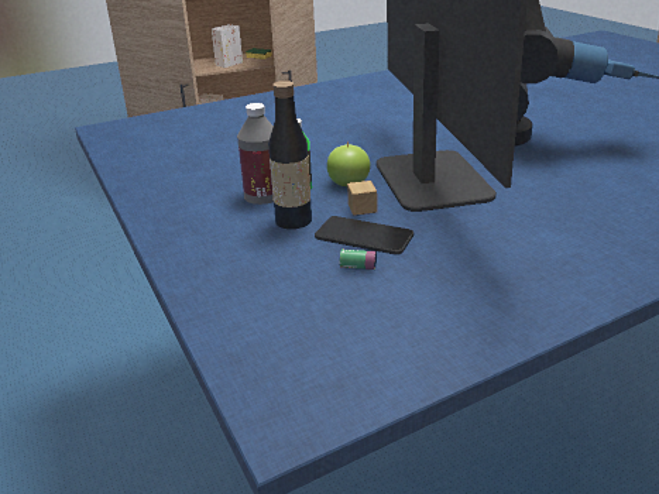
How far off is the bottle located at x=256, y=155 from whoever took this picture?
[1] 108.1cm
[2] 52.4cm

1

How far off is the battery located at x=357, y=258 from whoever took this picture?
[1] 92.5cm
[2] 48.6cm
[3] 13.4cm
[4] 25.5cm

1

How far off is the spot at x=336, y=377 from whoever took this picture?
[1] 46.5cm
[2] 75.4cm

2

